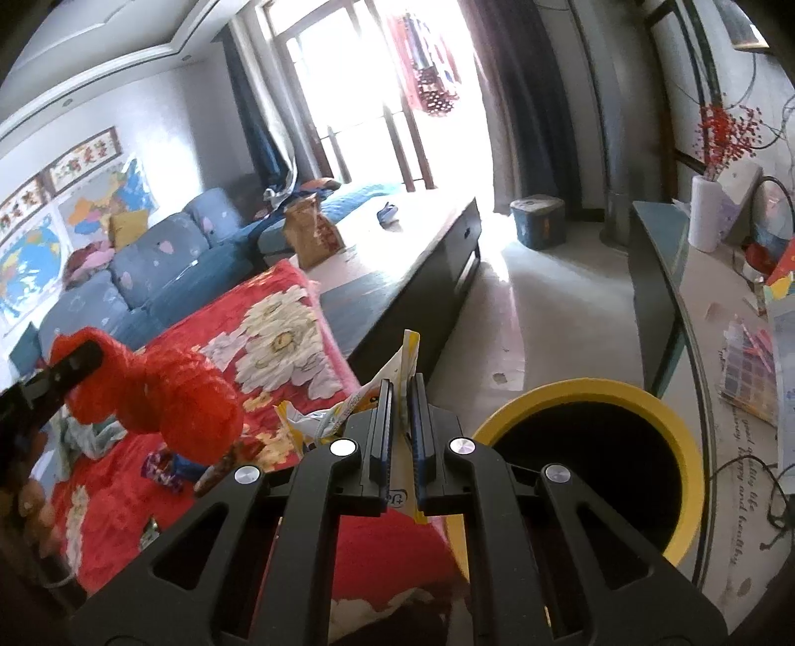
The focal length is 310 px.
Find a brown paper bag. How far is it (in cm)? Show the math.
Position in the image: (310, 234)
Endpoints: (289, 243), (328, 219)
Span in pixels = sqrt((328 - 289)^2 + (243 - 219)^2) = 46 px
Real span ≈ 17.2 cm
Depth = focal length * real span / span in pixels = 310 * 17.2 / 46 = 115.9 cm
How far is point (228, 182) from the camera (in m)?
2.81
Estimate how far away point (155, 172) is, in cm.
209.0
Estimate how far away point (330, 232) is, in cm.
112.6
